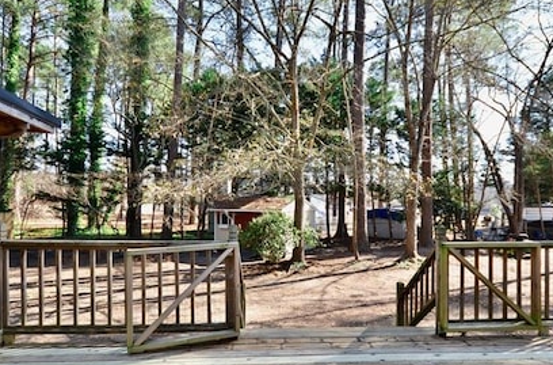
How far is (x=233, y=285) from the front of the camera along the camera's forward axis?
3.52 m

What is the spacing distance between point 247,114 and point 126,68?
4.21m

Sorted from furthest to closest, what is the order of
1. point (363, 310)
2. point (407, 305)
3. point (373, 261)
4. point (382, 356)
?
point (373, 261) → point (363, 310) → point (407, 305) → point (382, 356)

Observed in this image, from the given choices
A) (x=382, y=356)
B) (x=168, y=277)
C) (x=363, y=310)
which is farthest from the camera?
(x=168, y=277)

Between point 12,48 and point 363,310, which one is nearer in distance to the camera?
point 363,310

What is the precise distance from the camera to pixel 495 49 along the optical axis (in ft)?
41.7

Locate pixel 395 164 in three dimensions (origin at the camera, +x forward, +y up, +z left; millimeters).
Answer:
(10416, 414, -2823)

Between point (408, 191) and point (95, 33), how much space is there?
11.7 m

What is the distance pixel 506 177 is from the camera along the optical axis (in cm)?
2075

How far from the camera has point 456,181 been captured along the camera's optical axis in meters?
17.4

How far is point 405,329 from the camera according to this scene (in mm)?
3831

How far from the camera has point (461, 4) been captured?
10718mm

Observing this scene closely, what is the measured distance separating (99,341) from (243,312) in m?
1.86

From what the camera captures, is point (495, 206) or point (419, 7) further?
point (495, 206)

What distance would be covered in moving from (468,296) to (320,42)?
1075 centimetres

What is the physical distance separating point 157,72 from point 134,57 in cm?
131

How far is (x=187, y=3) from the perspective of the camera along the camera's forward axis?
14543 mm

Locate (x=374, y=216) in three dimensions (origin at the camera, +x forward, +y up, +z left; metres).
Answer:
(19.58, -1.52, -4.40)

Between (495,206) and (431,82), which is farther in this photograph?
(495,206)

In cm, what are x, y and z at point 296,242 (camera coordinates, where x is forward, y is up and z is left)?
(1072, -145, -49)

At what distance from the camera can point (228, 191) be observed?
12789 millimetres

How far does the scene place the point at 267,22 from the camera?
13360mm

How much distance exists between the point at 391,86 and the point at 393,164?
9991 millimetres
